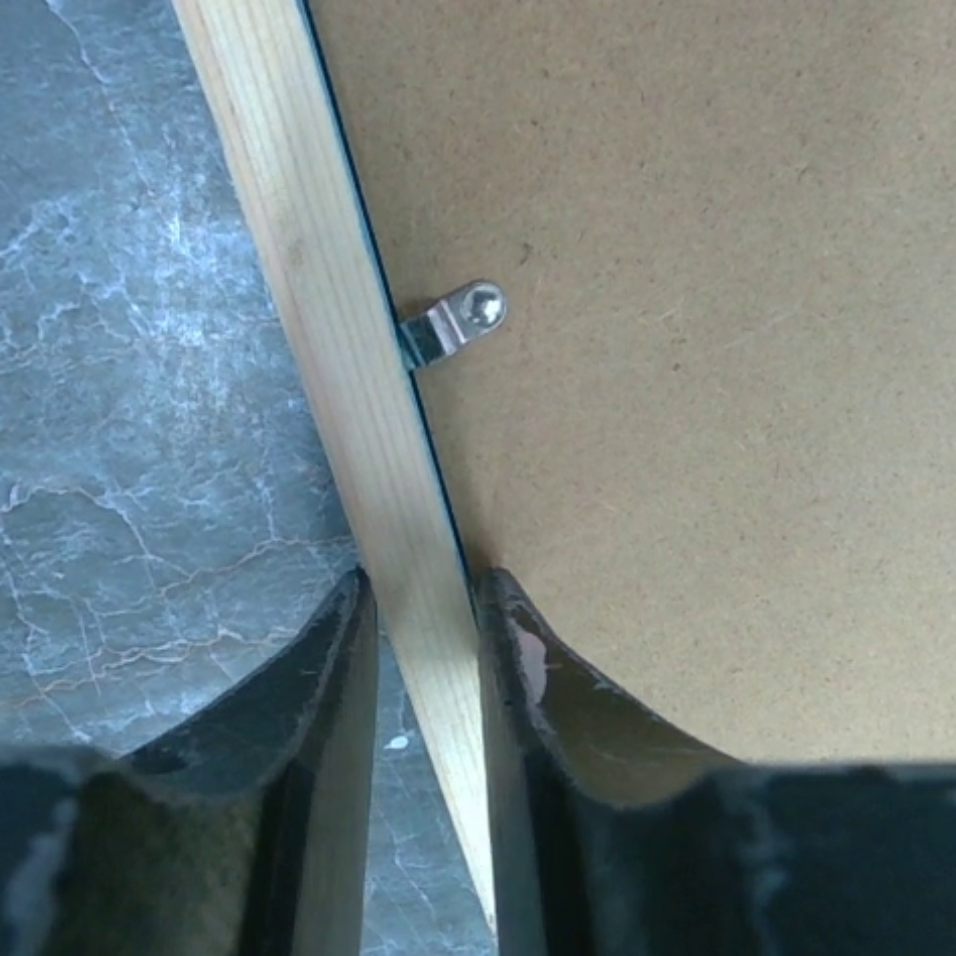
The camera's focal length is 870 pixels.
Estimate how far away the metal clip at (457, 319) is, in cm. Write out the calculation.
Real span ≈ 1.8 cm
Edges: (403, 351), (501, 294)
Span in pixels = √((501 − 403)² + (351 − 294)²) = 113 px
Distance from the camera = focal length × real span / span in pixels = 870 × 1.8 / 113 = 13.9 cm
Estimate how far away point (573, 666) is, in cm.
10.0
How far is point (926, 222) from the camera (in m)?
0.14
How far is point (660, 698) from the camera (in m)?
0.09
